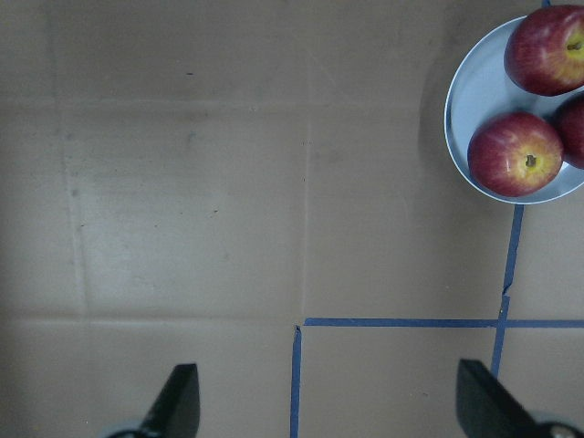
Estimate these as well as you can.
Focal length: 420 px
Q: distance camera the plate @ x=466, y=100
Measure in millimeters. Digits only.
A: 424
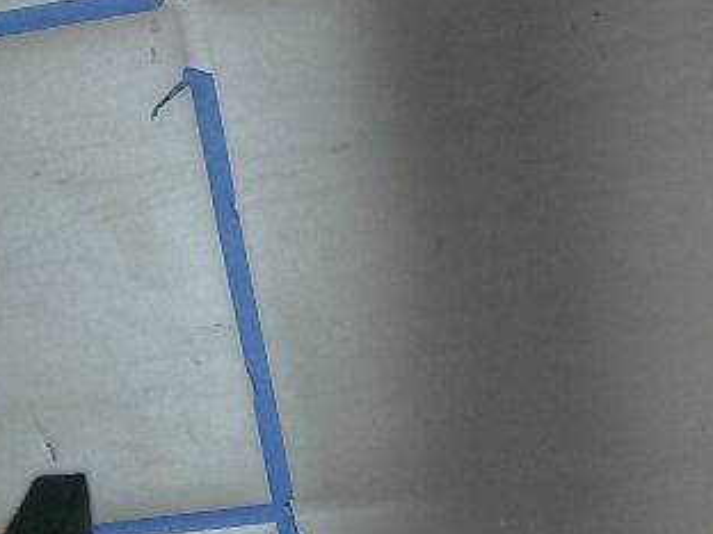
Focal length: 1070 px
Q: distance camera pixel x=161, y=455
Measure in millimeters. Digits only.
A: 481
